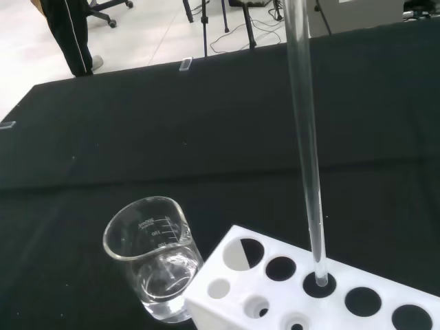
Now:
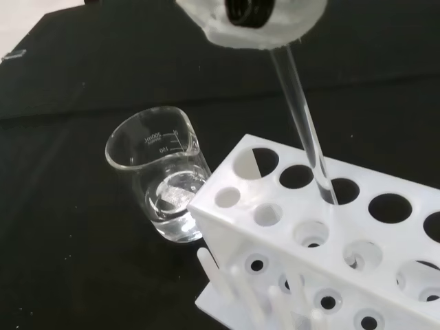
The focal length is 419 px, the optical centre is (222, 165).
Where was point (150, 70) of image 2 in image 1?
[138, 146]
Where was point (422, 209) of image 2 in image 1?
[390, 303]
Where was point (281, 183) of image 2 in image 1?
[267, 274]
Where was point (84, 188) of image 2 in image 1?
[75, 265]
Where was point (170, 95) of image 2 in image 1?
[158, 172]
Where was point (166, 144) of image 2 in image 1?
[158, 228]
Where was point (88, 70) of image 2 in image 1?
[77, 144]
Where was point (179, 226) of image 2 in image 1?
[168, 307]
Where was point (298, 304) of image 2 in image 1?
out of view
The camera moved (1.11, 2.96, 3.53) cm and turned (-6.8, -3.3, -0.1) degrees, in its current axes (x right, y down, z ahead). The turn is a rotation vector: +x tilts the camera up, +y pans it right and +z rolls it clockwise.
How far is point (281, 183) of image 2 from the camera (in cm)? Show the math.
Match in image 1: (267, 274)
Lens distortion: small
With the camera's turn undone = (267, 274) rotated by (6.8, 3.3, 0.1) degrees = (290, 223)
Shift in y = 223 - 183 = 40 px
Pixels from centre = 223 - 165 = 58 px
Depth = (focal length · move down - pixels from centre · move ahead) / shift = (419 · 2.96 - 58 · 3.53) / 40 = (1240.24 - 204.74) / 40 = 1035.5 / 40 = 25.9 cm
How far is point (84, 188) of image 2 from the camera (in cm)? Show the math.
Match in image 1: (75, 265)
Lens distortion: small
With the camera's turn undone = (75, 265) rotated by (6.8, 3.3, 0.1) degrees = (104, 212)
Shift in y = 212 - 188 = 24 px
Pixels from centre = 212 - 165 = 47 px
Depth = (focal length · move down - pixels from centre · move ahead) / shift = (419 · 2.96 - 47 · 3.53) / 24 = (1240.24 - 165.91) / 24 = 1074.33 / 24 = 44.8 cm
